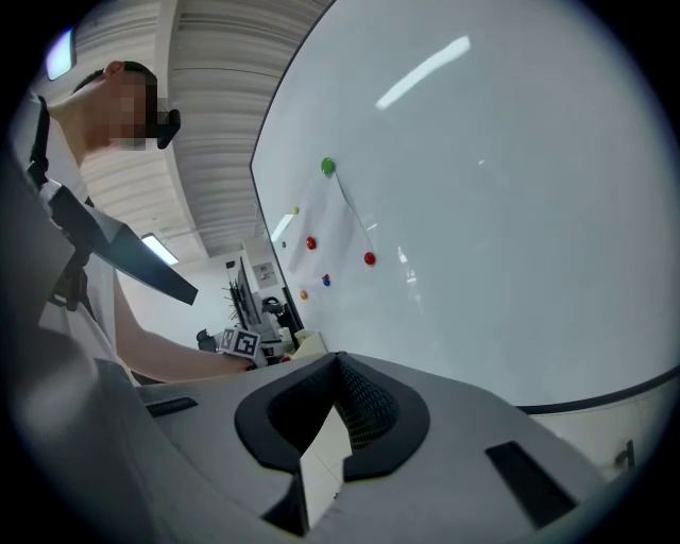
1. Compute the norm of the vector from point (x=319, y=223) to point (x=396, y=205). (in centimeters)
approx 19.2 cm
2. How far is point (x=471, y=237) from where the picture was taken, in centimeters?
It's about 15.0 cm away.
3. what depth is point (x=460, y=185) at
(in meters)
It's roughly 0.142 m from the lens.
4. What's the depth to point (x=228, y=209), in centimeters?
The camera is 254.2 cm from point (x=228, y=209).
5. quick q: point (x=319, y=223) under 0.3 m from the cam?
No
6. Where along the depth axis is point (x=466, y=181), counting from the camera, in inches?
I'd say 5.3 in.
